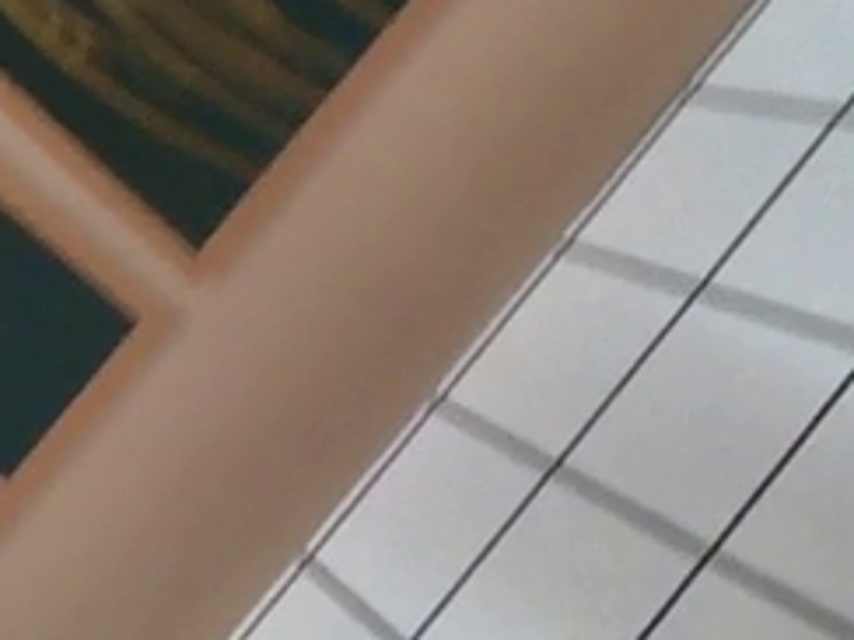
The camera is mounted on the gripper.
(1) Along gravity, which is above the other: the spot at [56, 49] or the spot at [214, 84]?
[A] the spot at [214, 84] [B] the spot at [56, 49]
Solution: [B]
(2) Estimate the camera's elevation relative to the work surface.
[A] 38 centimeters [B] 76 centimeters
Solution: [A]
